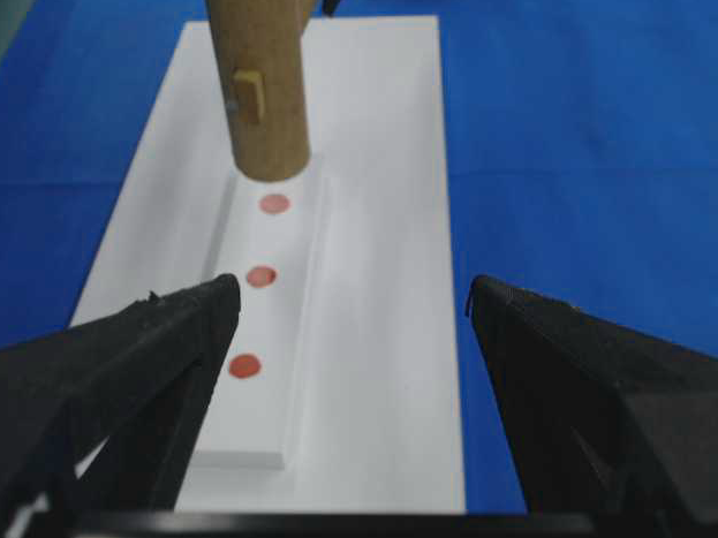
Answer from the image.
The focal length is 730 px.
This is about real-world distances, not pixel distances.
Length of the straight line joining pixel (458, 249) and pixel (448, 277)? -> ~26 mm.
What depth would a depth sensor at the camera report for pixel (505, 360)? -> ~142 mm.
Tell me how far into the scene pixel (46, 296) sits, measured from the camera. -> ~442 mm.
